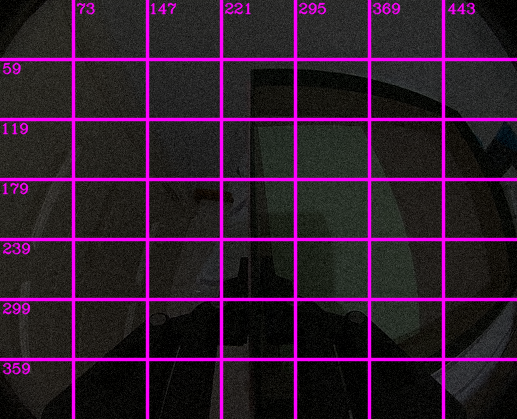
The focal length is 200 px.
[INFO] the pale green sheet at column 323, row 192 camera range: 16.7cm
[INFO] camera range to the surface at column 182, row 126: 71.3cm
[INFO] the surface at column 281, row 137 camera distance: 20.2cm
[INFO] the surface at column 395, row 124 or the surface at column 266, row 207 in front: the surface at column 266, row 207
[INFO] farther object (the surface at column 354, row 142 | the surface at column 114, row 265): the surface at column 114, row 265
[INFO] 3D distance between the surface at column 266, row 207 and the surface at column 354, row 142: 13.0cm
